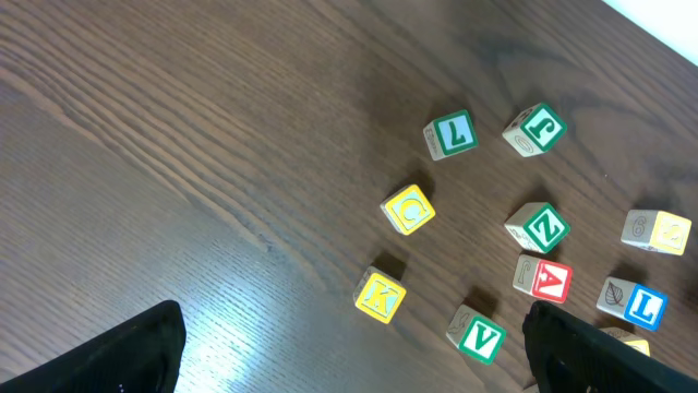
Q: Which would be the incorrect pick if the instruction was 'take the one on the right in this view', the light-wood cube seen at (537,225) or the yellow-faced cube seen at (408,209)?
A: the yellow-faced cube
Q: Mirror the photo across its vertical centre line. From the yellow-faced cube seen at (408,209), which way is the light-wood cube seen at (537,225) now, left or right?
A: left
